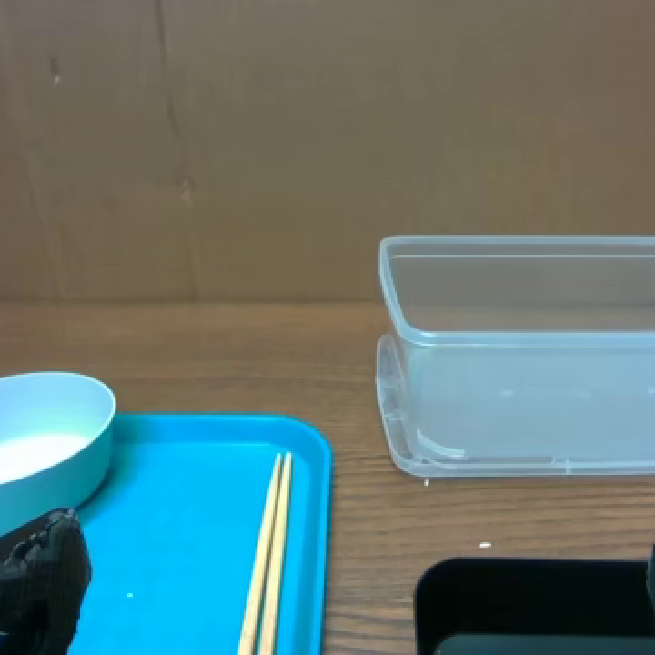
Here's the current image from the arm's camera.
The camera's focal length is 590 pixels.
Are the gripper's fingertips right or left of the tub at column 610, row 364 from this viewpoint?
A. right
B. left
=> B
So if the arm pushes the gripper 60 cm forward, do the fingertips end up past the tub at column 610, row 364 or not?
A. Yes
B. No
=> A
